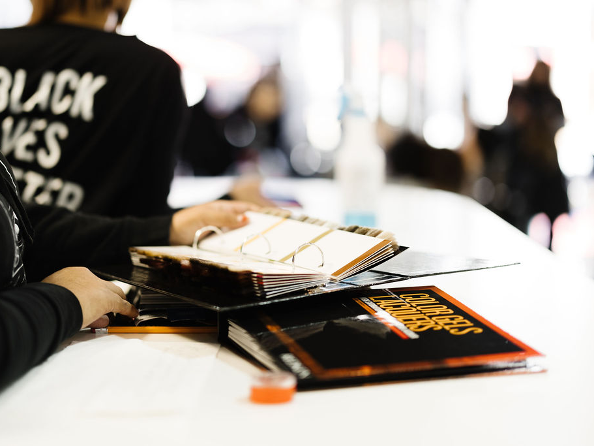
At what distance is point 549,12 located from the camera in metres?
6.80

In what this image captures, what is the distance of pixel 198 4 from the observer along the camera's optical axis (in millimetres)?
7269

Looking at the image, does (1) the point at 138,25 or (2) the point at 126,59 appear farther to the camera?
(1) the point at 138,25

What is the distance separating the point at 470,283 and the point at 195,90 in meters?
5.44

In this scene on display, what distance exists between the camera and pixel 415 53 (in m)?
7.64

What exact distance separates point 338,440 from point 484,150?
3400mm

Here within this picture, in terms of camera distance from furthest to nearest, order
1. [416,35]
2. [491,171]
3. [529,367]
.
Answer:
[416,35], [491,171], [529,367]

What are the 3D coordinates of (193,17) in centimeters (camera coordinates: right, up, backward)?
(-124, 246, -728)

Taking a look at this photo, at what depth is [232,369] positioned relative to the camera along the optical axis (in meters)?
0.52

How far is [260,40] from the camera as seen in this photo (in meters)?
7.46

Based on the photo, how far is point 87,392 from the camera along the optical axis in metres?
0.47

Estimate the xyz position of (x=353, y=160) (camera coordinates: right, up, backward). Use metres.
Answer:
(0.12, 0.13, -1.24)

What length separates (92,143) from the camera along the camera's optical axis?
112 centimetres

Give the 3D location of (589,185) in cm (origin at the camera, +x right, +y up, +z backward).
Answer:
(289, 37, -594)

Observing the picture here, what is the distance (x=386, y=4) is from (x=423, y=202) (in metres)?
6.15

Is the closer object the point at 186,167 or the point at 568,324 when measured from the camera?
the point at 568,324

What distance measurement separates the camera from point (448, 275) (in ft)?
2.95

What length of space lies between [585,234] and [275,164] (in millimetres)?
2606

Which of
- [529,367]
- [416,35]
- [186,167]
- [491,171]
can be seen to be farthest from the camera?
[416,35]

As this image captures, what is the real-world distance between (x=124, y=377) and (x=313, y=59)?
24.1ft

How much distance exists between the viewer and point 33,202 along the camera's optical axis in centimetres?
95

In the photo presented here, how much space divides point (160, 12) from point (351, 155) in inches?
225

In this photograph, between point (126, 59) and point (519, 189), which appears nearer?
point (126, 59)
